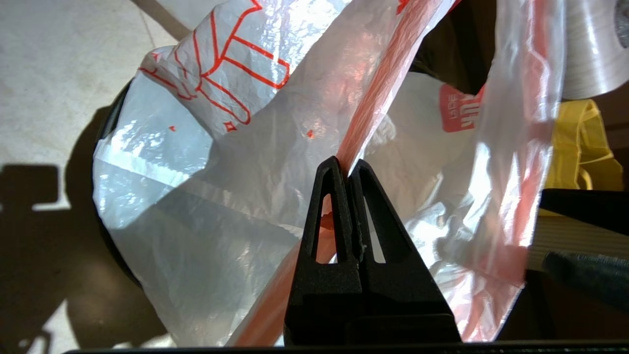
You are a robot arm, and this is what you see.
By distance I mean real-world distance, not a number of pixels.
As the crow flies, point (47, 148) to point (20, 317) is 22 cm.
Looking through the camera, point (34, 57) is about 42 cm away.
Along the camera's viewing axis, point (82, 158) is 45 cm out.
The Euclidean distance from point (82, 158) to point (34, 57) measures 14 cm.
Seen from the camera, point (71, 295) lies at a depth of 43 cm.
